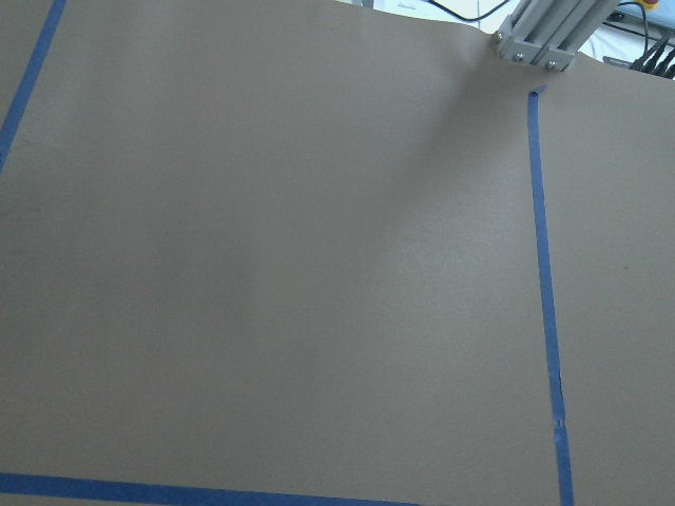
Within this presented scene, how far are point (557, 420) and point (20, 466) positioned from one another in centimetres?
33.2

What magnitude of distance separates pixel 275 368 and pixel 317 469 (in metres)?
0.066

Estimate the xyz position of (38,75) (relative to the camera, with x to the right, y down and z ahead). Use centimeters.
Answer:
(-21.7, -13.1, 35.4)

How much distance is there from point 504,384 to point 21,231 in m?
0.335

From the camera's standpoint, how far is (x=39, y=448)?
0.272 m

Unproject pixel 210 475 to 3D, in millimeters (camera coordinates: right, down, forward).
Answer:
(-74, 127, 284)

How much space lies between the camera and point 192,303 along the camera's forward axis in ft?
1.042

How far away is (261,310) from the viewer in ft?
1.065

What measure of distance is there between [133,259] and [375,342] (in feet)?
0.554

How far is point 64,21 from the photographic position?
14.74 inches

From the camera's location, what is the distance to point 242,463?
0.289 metres

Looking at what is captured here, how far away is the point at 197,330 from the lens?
312 millimetres

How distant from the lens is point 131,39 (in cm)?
38.1

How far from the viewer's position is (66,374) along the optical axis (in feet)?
0.946

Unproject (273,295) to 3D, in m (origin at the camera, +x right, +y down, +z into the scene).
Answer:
(-0.043, 0.027, 0.330)

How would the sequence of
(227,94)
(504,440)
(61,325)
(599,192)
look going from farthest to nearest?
(599,192) > (227,94) > (504,440) > (61,325)

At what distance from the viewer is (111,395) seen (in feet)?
0.948

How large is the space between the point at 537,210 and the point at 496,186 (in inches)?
1.53

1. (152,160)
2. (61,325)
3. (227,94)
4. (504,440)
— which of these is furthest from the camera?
(227,94)

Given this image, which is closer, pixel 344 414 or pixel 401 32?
pixel 344 414

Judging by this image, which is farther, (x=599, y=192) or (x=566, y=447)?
(x=599, y=192)

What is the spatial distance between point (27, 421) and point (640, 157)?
0.514 meters

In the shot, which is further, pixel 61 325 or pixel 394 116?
pixel 394 116
